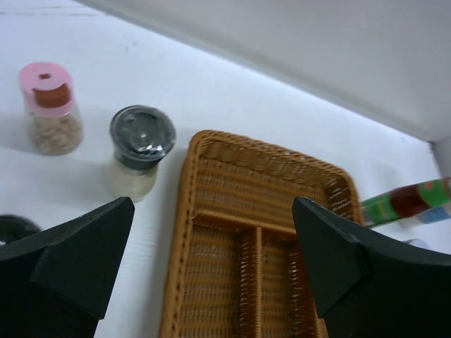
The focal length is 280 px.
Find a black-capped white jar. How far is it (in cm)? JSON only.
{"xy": [141, 129], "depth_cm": 26.4}
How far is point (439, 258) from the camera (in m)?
0.06
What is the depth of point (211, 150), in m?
0.41
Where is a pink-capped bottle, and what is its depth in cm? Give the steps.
Position in the image: (53, 119)
Edges: (26, 112), (75, 103)
Size in the image = √((75 - 26)² + (112 - 103)²) = 50 px
Physical size ≈ 5.0 cm
Distance = focal length · physical size / size in the image = 280 · 5.0 / 50 = 28.0 cm
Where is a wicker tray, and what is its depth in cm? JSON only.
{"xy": [237, 282], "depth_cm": 36.4}
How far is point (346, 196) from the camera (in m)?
0.46
